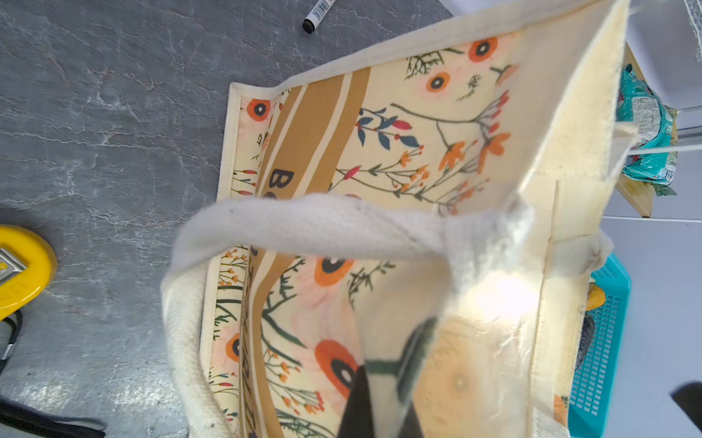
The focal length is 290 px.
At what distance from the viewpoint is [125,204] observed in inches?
10.65

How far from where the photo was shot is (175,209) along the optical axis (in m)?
0.29

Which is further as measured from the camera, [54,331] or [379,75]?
[54,331]

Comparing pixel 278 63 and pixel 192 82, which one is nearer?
pixel 192 82

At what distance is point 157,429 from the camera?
28.9cm

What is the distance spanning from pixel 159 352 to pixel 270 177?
0.624 feet

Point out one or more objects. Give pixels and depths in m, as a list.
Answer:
- tabletop [63, 94]: 0.249 m
- grocery bag [401, 139]: 0.144 m

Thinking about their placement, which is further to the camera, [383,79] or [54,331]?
[54,331]

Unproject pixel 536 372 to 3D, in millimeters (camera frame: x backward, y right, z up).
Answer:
(-237, 156, -121)

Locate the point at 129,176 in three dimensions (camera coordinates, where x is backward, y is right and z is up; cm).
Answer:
(-27.1, -19.1, 3.4)

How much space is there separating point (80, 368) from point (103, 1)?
28.5cm

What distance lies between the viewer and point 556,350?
24.1cm

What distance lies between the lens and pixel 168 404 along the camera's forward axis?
0.959 feet

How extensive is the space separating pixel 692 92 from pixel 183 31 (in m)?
0.83

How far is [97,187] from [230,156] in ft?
0.35

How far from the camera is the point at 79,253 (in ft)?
0.84

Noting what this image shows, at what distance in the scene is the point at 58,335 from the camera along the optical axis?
0.25m

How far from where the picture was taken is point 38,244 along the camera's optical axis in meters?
0.23
